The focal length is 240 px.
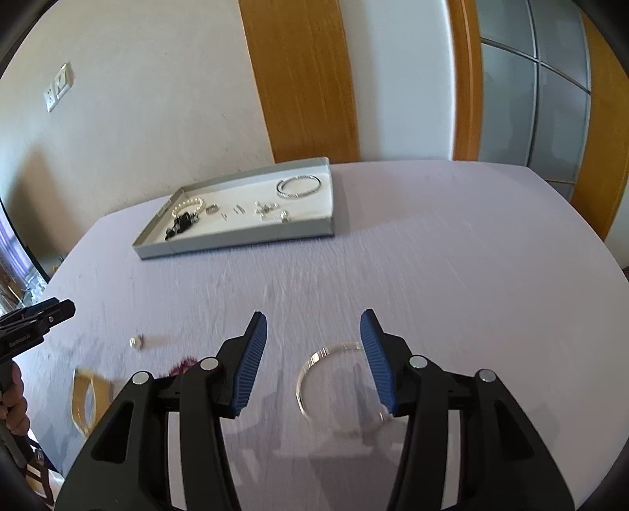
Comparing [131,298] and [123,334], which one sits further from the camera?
[131,298]

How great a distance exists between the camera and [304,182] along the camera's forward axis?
0.383 m

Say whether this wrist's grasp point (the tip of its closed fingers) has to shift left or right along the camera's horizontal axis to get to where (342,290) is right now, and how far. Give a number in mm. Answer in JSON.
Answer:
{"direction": "right", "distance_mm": 25}

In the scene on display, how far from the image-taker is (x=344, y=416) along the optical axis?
0.438 feet

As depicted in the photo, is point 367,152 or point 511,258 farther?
point 367,152

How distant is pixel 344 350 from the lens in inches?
6.73

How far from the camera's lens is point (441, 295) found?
0.190m

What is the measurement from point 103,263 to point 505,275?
0.601 metres

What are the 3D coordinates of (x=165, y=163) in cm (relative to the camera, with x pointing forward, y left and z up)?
(45.1, 33.6, 21.3)

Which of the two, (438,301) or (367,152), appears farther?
(367,152)

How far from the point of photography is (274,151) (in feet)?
1.390

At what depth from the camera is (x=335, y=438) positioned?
0.123 metres

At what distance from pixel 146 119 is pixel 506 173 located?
0.754 meters

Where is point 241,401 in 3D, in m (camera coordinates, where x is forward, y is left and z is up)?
(0.069, 0.024, -0.049)

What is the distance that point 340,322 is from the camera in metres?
0.190

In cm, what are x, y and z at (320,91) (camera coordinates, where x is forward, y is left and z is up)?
(34.2, -1.4, 27.9)

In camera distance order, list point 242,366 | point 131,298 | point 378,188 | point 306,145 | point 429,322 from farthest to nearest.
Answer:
point 306,145 → point 378,188 → point 131,298 → point 429,322 → point 242,366

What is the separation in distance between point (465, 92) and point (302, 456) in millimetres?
548

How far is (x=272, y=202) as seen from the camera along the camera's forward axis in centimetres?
35.3

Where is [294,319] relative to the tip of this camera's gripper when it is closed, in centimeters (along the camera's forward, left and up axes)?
(6.9, 1.6, -1.5)

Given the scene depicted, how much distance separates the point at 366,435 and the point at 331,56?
474mm

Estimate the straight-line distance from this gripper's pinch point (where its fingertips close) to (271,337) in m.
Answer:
0.074

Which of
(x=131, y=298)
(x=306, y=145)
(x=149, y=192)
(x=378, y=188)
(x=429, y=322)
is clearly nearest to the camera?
(x=429, y=322)

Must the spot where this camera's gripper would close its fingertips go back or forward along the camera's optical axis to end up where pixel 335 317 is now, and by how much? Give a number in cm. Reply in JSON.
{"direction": "forward", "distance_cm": 6.5}

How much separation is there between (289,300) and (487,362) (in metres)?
0.178

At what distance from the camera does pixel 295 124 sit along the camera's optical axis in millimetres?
385

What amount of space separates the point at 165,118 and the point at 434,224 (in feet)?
1.736
